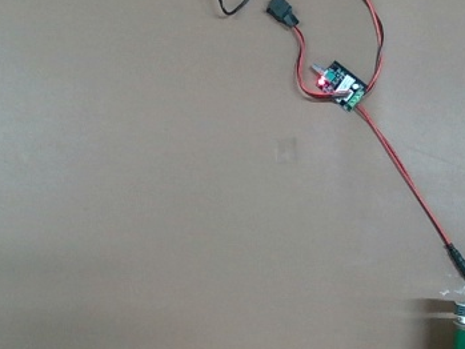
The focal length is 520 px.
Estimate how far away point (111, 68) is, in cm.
57.8
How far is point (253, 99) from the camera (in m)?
0.584
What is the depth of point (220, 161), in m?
0.586
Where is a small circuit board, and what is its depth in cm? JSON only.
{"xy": [336, 80], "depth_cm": 57.5}
